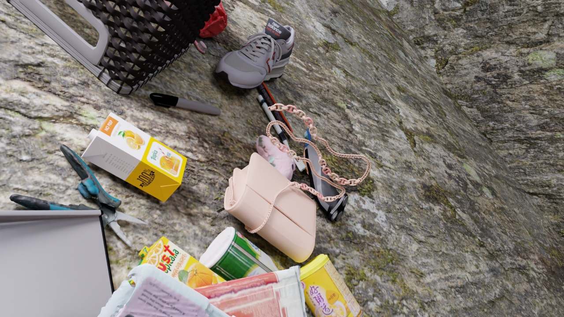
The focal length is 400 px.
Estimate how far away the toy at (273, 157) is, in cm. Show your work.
Opposite edges: (256, 139), (293, 172)
Actual span ≈ 8.9 cm
Span in pixels = √((293 − 256)² + (172 − 139)²) = 50 px
Depth = focal length × actual span / span in pixels = 400 × 8.9 / 50 = 71.2 cm
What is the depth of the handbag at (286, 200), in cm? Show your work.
Opposite edges: (316, 129), (245, 229)
Actual span ≈ 18.3 cm
Span in pixels = √((316 − 245)² + (229 − 129)²) = 123 px
Depth = focal length × actual span / span in pixels = 400 × 18.3 / 123 = 59.5 cm
